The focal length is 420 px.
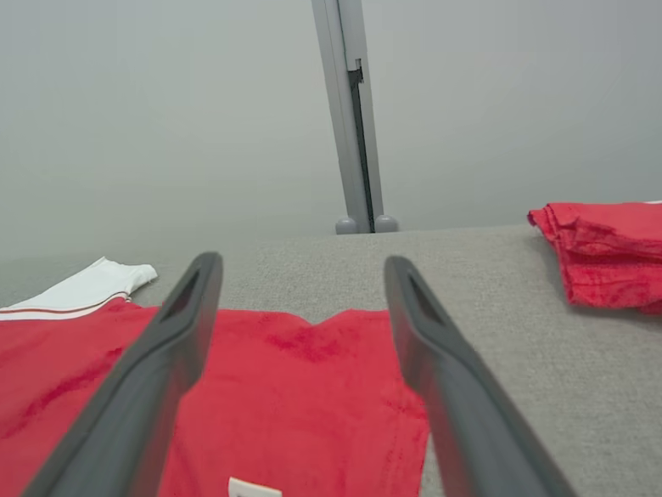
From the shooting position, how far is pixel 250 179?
0.755 m

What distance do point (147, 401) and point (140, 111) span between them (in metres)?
0.778

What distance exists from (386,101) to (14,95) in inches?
27.98

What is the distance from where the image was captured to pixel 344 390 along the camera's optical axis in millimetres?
253

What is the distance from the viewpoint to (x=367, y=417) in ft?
0.773

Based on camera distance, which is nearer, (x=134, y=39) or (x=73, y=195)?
(x=134, y=39)

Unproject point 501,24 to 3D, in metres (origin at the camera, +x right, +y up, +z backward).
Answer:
(0.229, 0.304, -0.565)

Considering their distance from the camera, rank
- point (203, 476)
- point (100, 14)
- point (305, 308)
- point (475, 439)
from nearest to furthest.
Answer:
point (475, 439), point (203, 476), point (305, 308), point (100, 14)

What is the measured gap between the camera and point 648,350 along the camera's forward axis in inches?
10.02

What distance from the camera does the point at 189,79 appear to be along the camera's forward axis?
2.233 ft

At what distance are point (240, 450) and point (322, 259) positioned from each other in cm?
21.2

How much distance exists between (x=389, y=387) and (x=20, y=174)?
958 mm

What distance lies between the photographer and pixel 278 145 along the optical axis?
71.2cm

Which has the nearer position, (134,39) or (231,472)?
(231,472)

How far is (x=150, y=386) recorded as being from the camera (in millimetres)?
69

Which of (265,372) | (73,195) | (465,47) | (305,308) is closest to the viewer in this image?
(265,372)

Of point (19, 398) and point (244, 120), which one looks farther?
point (244, 120)

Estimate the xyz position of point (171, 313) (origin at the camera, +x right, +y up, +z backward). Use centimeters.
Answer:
(-3.3, -1.3, -8.4)

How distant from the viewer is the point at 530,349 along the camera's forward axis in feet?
0.877

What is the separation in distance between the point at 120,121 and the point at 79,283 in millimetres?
424

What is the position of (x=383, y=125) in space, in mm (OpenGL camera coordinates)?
(82, 197, -665)

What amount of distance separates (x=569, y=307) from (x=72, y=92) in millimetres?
840

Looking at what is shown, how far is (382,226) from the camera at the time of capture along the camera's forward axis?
0.753m
